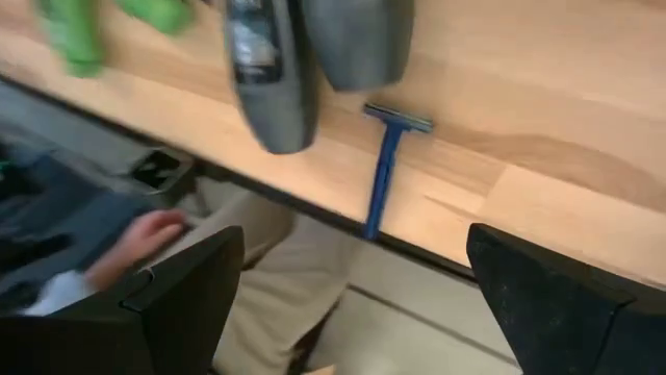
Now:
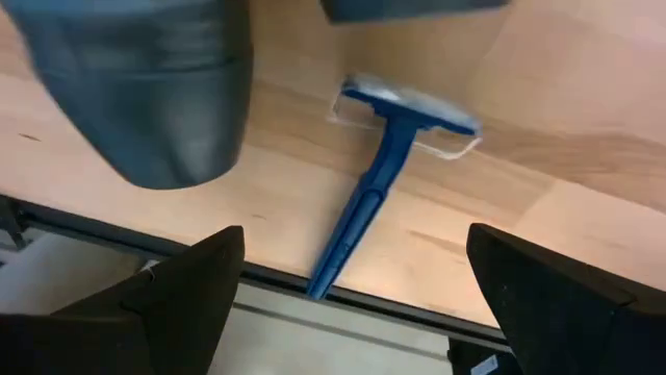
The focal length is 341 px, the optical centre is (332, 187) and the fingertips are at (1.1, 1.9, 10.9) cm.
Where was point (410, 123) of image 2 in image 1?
[398, 126]
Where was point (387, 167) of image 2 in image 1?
[387, 148]
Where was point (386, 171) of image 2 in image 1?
[387, 151]
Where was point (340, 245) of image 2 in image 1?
[375, 201]
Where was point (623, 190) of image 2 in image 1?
[552, 172]
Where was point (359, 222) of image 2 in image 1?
[380, 184]
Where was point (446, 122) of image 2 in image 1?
[415, 127]
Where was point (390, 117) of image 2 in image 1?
[389, 123]
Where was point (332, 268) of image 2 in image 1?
[373, 217]
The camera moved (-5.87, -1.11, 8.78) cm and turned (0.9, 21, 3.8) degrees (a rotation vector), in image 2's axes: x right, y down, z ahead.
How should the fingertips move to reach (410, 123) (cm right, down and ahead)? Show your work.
Same point in image 1: (398, 126)
Lens distortion: small
With the camera's turn undone = (398, 126) rotated by (-0.9, -21, -3.8) degrees = (268, 132)
Disparity in x = 268 - 410 = -142 px
Pixels from centre = 268 - 332 = -64 px
Depth = (focal length * move right - pixels from centre * move ahead) / disparity = (341 * (-5.87) - (-64) * 8.78) / (-142) = (-2001.67 - (-561.92)) / (-142) = -1439.75 / (-142) = 10.1 cm
Right of the camera = (x - centre x) * depth / focal length = (410 - 332) * 10.1 / 341 = 2.3 cm
Down from the camera = (y - centre y) * depth / focal length = (123 - 187) * 10.1 / 341 = -1.9 cm
Offset = (right, down, depth) - fingertips = (2.3, -1.9, 10.1) - (1.1, 1.9, 10.9) = (1.2, -3.8, -0.8) cm
Would closing now pinch that exact spot? no
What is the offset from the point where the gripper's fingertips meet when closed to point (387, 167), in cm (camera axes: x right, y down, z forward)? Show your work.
Same point in image 1: (387, 148)
Lens distortion: small
With the camera's turn undone = (387, 148) rotated by (-0.9, -21, -3.8) degrees = (258, 154)
Disparity in x = 258 - 387 = -129 px
Pixels from centre = 258 - 332 = -74 px
Depth = (focal length * move right - pixels from centre * move ahead) / disparity = (341 * (-5.87) - (-74) * 8.78) / (-129) = (-2001.67 - (-649.72)) / (-129) = -1351.95 / (-129) = 10.5 cm
Right of the camera = (x - centre x) * depth / focal length = (387 - 332) * 10.5 / 341 = 1.7 cm
Down from the camera = (y - centre y) * depth / focal length = (167 - 187) * 10.5 / 341 = -0.6 cm
Offset = (right, down, depth) - fingertips = (1.7, -0.6, 10.5) - (1.1, 1.9, 10.9) = (0.6, -2.5, -0.4) cm
Would closing now pinch that exact spot? no
